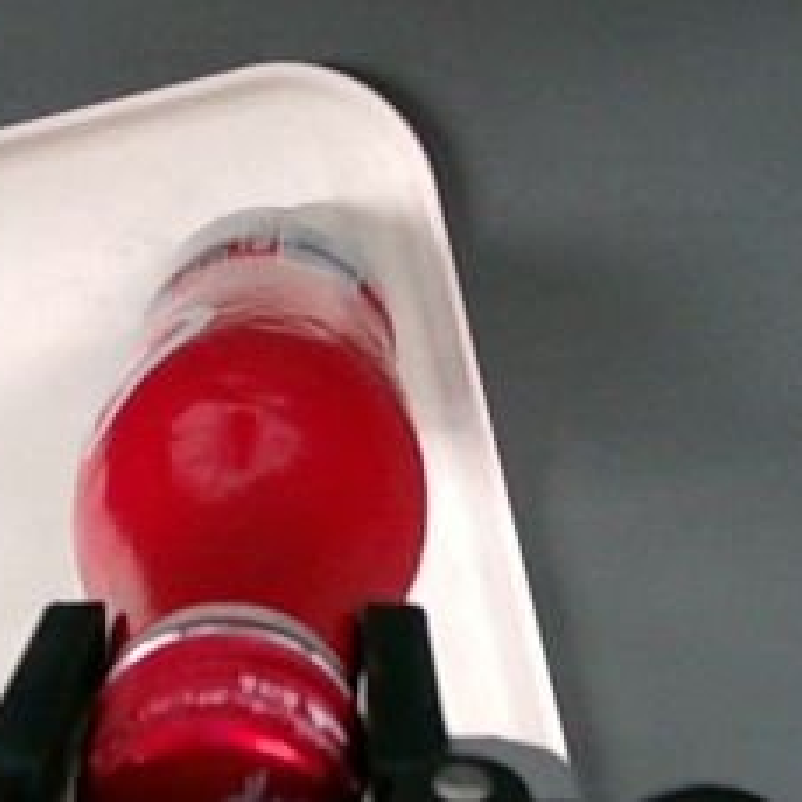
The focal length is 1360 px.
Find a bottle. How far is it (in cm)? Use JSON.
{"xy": [250, 495], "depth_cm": 15.6}
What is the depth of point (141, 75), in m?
0.317
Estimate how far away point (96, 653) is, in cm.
14.4
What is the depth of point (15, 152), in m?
0.320
